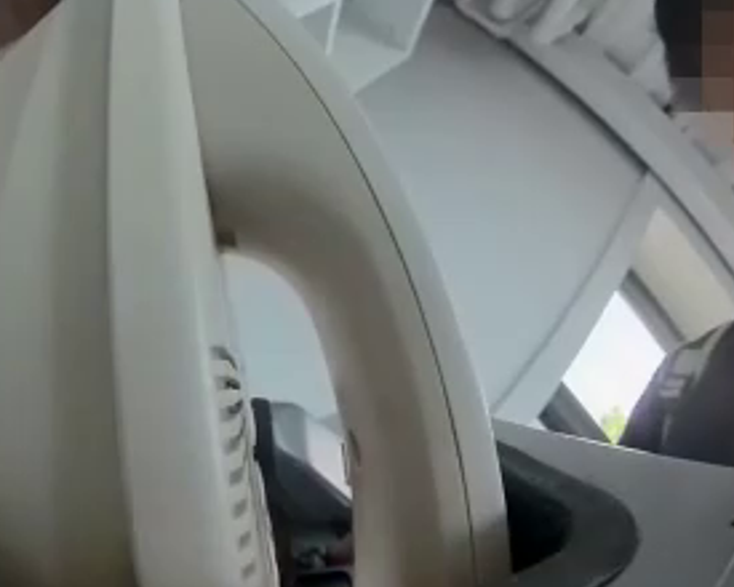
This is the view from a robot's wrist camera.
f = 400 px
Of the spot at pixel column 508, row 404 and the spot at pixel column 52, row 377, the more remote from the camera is the spot at pixel column 508, row 404.
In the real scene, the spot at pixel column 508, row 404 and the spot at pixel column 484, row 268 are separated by 35.9 cm, point to point.
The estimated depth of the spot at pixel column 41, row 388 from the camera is 5.4 cm.
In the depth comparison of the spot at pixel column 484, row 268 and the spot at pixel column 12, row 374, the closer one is the spot at pixel column 12, row 374.
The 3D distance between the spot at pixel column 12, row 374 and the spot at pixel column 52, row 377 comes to 1.0 cm.
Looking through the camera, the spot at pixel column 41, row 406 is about 5.4 cm away.
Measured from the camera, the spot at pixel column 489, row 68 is 140.5 cm away.
